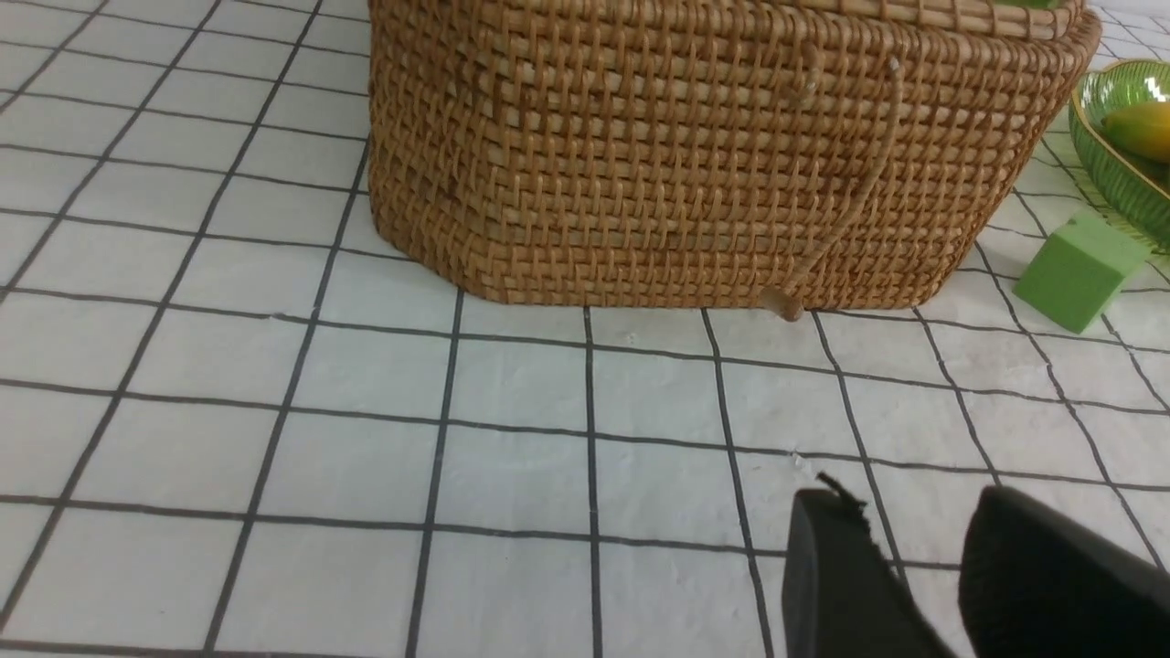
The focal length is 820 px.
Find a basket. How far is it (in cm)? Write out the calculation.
Location: (713, 165)
Edges: (369, 159), (1028, 159)
Apparent size = 1028 - 369 = 659 px
True size ~ 24.9 cm
Depth = focal length * true size / apparent size = 820 * 24.9 / 659 = 31.0 cm
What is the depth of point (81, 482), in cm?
24.0
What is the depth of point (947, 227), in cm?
32.7
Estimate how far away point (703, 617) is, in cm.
24.2
